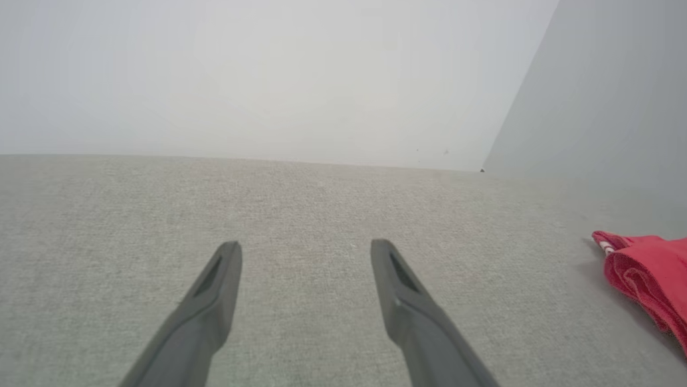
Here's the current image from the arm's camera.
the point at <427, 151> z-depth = 67.3 cm
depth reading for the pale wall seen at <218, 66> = 47.9 cm
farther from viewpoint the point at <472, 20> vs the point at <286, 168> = the point at <472, 20>
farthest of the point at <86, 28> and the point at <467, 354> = the point at <86, 28>
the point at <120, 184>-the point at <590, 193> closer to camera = the point at <120, 184>
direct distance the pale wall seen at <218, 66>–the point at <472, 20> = 41.7 cm
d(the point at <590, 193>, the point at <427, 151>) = 28.2 cm
